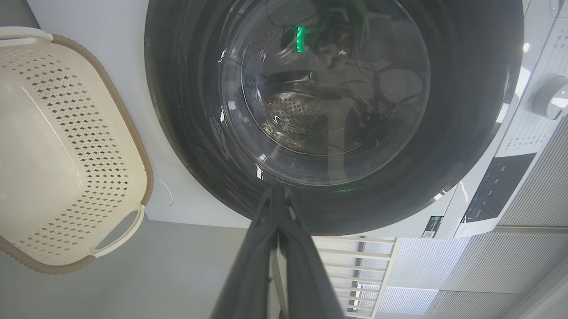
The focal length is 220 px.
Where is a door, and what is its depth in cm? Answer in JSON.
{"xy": [466, 111], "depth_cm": 25.7}
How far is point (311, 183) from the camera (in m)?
0.374
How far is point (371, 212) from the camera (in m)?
0.357
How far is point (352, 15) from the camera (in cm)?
26.2
